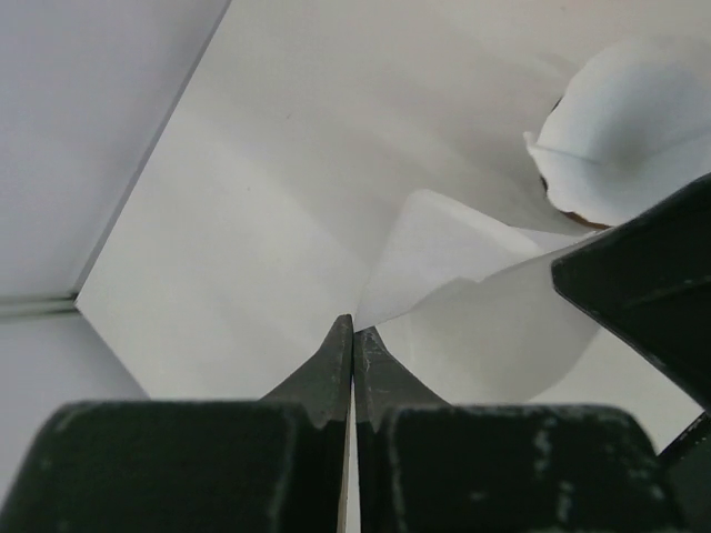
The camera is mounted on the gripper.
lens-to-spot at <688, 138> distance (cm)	26
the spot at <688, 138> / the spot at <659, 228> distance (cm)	18
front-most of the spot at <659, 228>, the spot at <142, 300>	spot at <659, 228>
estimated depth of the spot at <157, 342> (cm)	63
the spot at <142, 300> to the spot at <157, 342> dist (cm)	7
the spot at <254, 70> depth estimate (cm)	56
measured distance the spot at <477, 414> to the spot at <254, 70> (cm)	61
